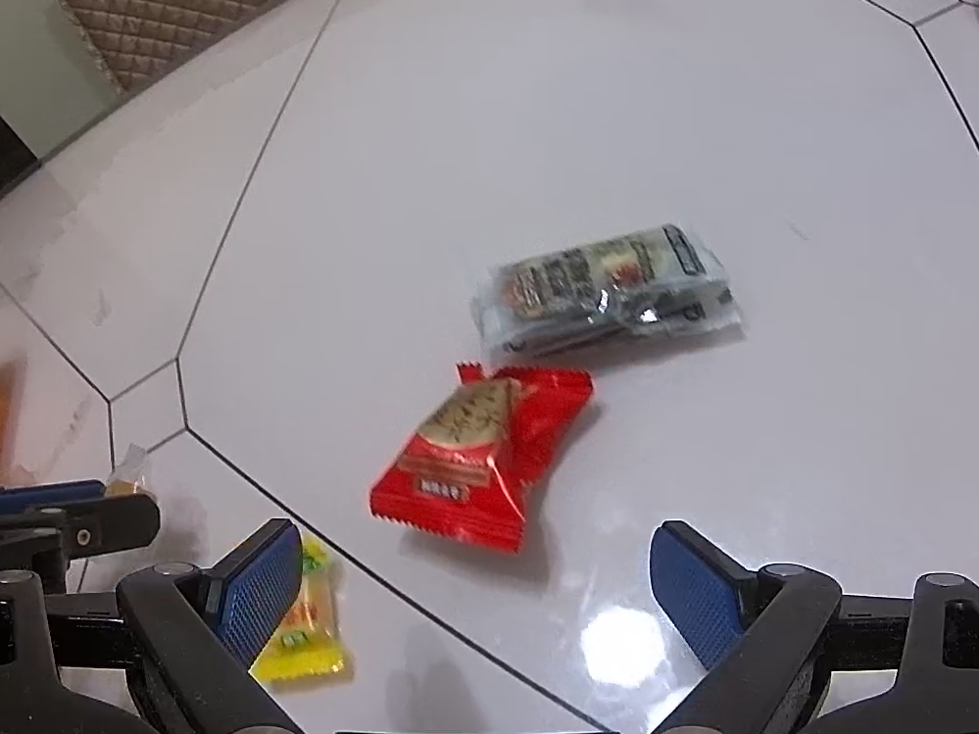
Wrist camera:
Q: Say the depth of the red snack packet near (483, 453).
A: 21.1 centimetres
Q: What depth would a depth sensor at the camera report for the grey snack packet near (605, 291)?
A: 23.7 centimetres
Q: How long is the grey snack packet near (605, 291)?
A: 8.6 centimetres
